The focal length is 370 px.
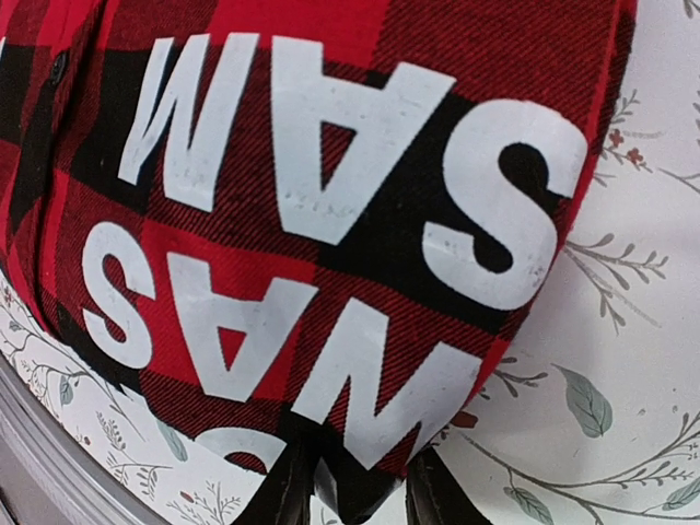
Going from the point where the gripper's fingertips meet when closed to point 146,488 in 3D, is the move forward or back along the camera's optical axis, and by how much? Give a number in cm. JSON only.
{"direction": "forward", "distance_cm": 5.9}

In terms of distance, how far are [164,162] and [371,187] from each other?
0.04m

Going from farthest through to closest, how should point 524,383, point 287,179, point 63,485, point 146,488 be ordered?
point 63,485, point 146,488, point 524,383, point 287,179

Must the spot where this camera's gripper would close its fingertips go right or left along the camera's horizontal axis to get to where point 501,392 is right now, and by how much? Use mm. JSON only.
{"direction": "right", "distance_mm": 38}

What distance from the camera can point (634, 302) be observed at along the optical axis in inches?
2.93

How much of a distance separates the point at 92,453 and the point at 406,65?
0.25 m

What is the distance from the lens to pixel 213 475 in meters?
0.13

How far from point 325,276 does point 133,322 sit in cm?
5.0

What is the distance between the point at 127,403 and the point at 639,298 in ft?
0.65

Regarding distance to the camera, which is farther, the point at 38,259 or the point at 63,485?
the point at 63,485

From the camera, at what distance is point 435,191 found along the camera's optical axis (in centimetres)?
6.1

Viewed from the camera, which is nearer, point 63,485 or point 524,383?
point 524,383

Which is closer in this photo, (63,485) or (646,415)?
(646,415)

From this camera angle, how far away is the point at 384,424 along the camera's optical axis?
74 millimetres

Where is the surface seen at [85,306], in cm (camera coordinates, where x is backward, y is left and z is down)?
(-8.2, 7.1, 1.2)

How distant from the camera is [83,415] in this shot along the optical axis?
163 mm

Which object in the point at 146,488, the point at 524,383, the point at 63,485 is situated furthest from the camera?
the point at 63,485

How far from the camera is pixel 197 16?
65mm

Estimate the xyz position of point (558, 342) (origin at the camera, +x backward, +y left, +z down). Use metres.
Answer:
(-0.082, -0.052, 0.021)

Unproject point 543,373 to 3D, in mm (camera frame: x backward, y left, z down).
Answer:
(-85, -49, 29)

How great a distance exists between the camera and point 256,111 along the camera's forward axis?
0.06 m

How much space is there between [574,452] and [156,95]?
0.466 feet

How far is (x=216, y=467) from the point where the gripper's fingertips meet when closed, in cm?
7.3

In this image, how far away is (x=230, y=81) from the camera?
6.4 cm

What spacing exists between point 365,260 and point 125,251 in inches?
2.16

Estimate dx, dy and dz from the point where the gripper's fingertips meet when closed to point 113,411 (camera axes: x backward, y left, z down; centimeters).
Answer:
(-5.6, 12.0, 2.3)

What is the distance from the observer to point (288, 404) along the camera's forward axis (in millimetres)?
81
